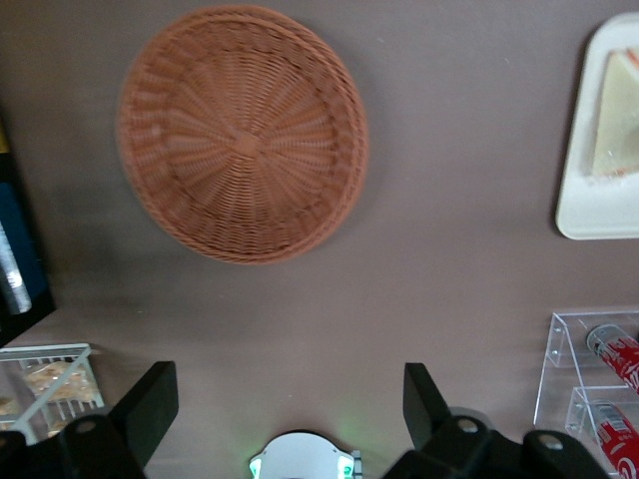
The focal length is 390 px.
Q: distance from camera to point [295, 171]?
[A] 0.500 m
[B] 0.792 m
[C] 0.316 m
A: [A] 0.500 m
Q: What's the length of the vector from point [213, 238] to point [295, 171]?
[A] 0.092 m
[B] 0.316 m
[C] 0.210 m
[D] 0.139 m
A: [D] 0.139 m
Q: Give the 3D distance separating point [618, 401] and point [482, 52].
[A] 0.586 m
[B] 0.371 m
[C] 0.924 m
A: [A] 0.586 m
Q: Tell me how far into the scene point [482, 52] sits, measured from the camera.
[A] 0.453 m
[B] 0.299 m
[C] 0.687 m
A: [A] 0.453 m
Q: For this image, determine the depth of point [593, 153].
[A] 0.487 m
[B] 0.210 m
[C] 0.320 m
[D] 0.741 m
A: [A] 0.487 m
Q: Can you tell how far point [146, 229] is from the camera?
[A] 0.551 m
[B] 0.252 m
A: [A] 0.551 m
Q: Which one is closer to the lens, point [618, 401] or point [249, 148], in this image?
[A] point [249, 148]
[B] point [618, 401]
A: [A] point [249, 148]
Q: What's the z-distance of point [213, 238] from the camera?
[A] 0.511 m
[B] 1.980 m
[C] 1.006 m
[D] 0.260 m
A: [A] 0.511 m
